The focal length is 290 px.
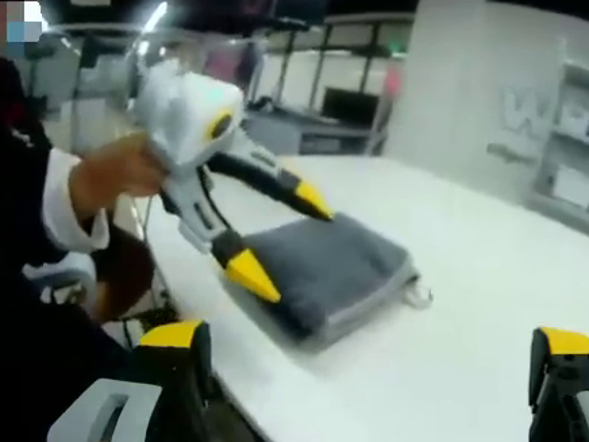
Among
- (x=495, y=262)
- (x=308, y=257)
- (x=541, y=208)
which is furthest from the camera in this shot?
(x=541, y=208)

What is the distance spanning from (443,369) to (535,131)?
284.6 cm

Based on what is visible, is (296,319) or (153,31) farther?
(153,31)

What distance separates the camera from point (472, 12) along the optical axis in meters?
1.982

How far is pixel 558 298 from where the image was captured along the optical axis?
33.2 centimetres

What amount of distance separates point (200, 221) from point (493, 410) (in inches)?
12.14

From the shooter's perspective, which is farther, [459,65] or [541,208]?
[459,65]

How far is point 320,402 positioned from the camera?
0.200 meters

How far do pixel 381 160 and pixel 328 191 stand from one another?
68.3 centimetres

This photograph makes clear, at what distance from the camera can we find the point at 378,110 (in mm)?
2836

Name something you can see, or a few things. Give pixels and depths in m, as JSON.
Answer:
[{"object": "towel", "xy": [339, 265], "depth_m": 0.319}]

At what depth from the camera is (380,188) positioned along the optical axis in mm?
811

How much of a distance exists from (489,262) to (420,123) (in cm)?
274.6

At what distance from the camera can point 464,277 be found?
0.395 m

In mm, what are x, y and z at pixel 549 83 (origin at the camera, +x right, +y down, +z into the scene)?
(2323, -1301, 1654)

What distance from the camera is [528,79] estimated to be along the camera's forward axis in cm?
180.4

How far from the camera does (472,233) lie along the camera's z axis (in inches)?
22.88

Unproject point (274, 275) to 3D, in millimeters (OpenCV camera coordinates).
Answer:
(-21, 53, 282)
